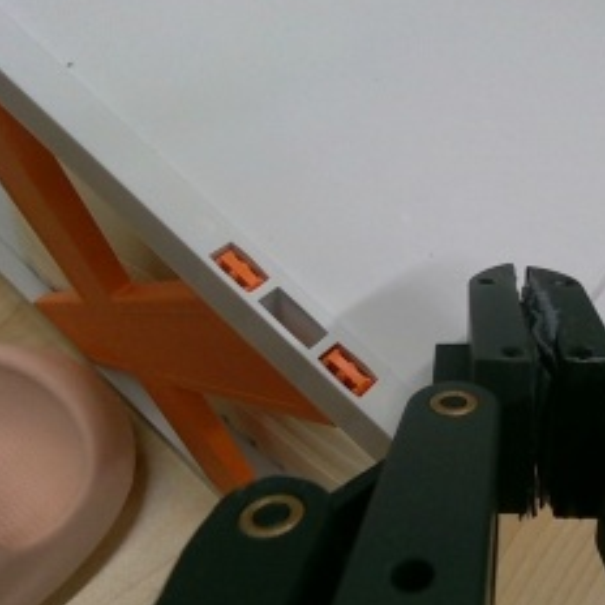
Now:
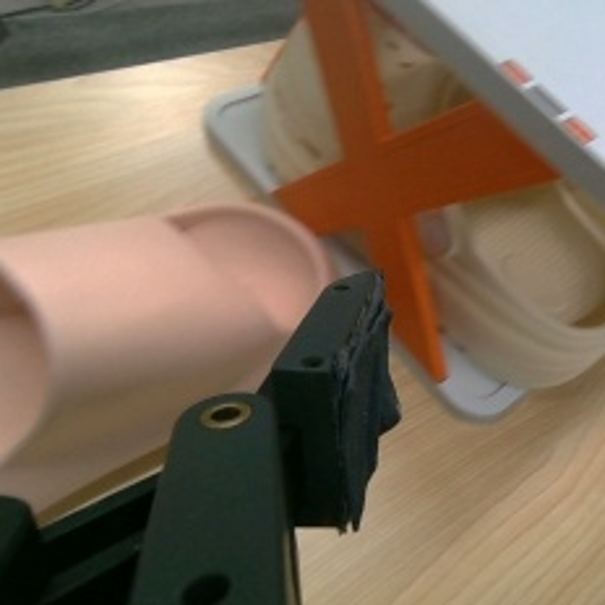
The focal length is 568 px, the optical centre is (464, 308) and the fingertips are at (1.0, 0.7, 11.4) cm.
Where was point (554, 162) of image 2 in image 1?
[318, 406]
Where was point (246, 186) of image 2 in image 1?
[2, 286]
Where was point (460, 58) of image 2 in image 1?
[152, 234]
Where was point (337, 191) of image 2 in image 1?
[93, 330]
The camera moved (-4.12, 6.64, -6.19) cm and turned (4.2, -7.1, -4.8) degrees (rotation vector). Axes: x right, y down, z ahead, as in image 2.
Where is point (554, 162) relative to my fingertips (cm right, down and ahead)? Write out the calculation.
In image 1: (318, 406)
Lens distortion: small
With the camera's turn undone = (318, 406) rotated by (-4.2, 7.1, 4.8) degrees = (380, 437)
Shift in y = 437 - 162 = 275 px
Pixels from centre = 437 - 308 = 129 px
Depth = (focal length · move down - pixels from centre · move ahead) / shift = (568 · 6.64 - 129 · (-6.19)) / 275 = (3771.52 - (-798.51)) / 275 = 4570.03 / 275 = 16.6 cm
Right of the camera = (x - centre x) · depth / focal length = (554 - 464) · 16.6 / 568 = 2.6 cm
Down from the camera = (y - centre y) · depth / focal length = (162 - 308) · 16.6 / 568 = -4.3 cm
From the fingertips = (right, down, depth) - fingertips = (2.6, -4.3, 16.6) - (1.0, 0.7, 11.4) = (1.6, -5.0, 5.2) cm
Between the fingers? no
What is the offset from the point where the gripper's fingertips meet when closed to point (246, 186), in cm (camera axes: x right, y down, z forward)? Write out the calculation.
In image 1: (2, 286)
Lens distortion: small
With the camera's turn undone = (2, 286) rotated by (-4.2, 7.1, 4.8) degrees = (111, 295)
Shift in x = 111 - 246 = -135 px
Pixels from centre = 111 - 464 = -353 px
Depth = (focal length · move right - pixels from centre · move ahead) / shift = (568 · (-4.12) - (-353) · (-6.19)) / (-135) = (-2340.16 - 2185.07) / (-135) = -4525.23 / (-135) = 33.5 cm
Right of the camera = (x - centre x) · depth / focal length = (246 - 464) · 33.5 / 568 = -12.9 cm
Down from the camera = (y - centre y) · depth / focal length = (186 - 308) · 33.5 / 568 = -7.2 cm
From the fingertips = (right, down, depth) - fingertips = (-12.9, -7.2, 33.5) - (1.0, 0.7, 11.4) = (-13.9, -7.9, 22.1) cm
Between the fingers? no
